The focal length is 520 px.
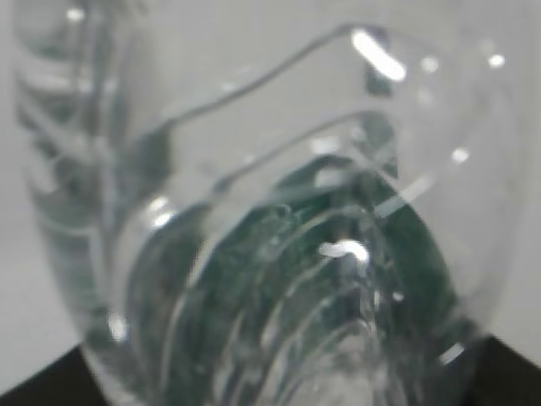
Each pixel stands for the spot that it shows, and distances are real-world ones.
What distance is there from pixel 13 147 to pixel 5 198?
0.029 metres

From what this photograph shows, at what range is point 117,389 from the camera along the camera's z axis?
0.240 ft

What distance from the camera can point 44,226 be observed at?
313 mm

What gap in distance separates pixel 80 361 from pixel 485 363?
0.059 metres

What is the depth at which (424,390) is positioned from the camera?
0.087m

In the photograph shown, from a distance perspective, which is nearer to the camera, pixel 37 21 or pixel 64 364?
pixel 64 364

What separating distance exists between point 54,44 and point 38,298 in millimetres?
153

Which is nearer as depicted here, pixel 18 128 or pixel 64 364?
pixel 64 364

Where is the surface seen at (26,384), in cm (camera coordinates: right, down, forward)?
(-3.3, 2.5, 7.5)

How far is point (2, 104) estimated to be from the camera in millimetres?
278

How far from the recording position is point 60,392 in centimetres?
7.2

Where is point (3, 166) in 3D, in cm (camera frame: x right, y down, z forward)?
(-14.4, -2.0, 28.8)

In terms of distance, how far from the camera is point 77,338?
1.195ft

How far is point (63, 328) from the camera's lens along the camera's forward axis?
13.89 inches

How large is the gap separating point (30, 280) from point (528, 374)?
30.6 centimetres

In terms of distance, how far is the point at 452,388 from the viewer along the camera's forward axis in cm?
7.4

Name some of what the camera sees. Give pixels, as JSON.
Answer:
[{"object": "blurred ribbed bottle", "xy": [275, 229]}]
